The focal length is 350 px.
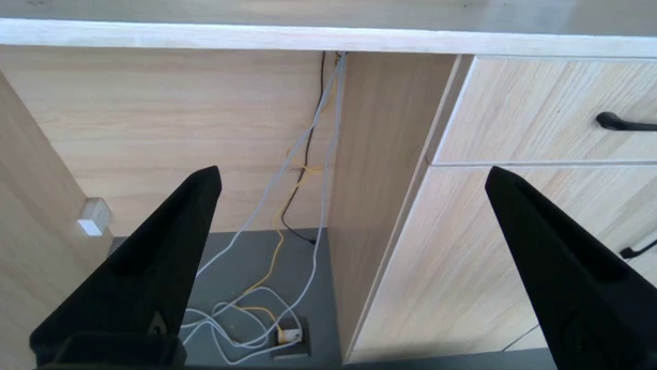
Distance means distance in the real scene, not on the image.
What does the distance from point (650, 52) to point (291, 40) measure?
30.0cm

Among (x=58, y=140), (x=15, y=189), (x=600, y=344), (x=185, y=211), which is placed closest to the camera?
(x=600, y=344)

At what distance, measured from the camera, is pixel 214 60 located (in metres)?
0.80

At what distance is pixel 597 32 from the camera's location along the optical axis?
290 millimetres

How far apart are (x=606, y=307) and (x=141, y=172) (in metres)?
1.12

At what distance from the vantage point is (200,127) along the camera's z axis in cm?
93.0

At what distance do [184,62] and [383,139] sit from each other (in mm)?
530

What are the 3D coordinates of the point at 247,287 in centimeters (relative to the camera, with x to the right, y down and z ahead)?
(-25.9, 33.3, 113.7)

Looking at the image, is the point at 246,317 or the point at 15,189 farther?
the point at 246,317

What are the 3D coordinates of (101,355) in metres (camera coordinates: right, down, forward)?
(-0.043, 0.032, 0.066)

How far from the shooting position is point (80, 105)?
852 millimetres

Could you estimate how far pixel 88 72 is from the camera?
79.6cm

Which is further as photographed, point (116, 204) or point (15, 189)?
point (116, 204)

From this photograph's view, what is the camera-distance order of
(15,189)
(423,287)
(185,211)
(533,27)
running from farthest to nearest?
(15,189) > (423,287) > (533,27) > (185,211)

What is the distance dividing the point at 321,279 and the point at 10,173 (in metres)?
0.85

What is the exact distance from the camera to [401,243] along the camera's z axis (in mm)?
490

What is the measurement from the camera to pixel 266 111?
2.977 ft

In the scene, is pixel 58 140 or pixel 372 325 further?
pixel 58 140

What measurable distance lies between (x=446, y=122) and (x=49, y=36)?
1.023 feet

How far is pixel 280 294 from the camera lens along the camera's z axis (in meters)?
1.13

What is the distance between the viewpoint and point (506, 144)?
1.194ft

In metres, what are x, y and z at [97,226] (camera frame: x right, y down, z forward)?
(-0.684, 0.124, 1.048)

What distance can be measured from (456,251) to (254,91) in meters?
0.60
